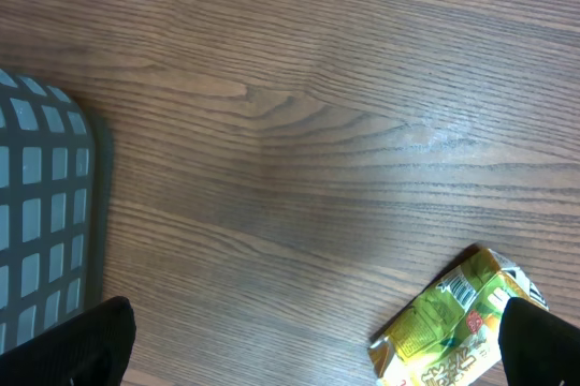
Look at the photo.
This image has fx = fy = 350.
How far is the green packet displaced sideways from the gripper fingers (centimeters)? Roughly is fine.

9 cm right

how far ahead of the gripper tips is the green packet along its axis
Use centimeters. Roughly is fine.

11 cm

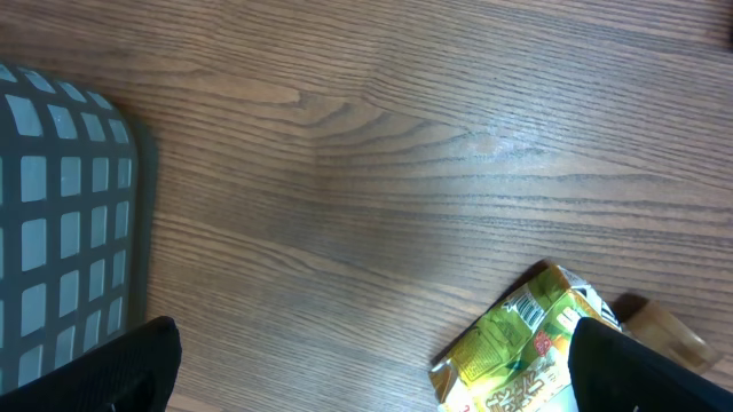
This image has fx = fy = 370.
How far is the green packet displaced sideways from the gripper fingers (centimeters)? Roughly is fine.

9 cm right

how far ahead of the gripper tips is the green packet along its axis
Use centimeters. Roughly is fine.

11 cm

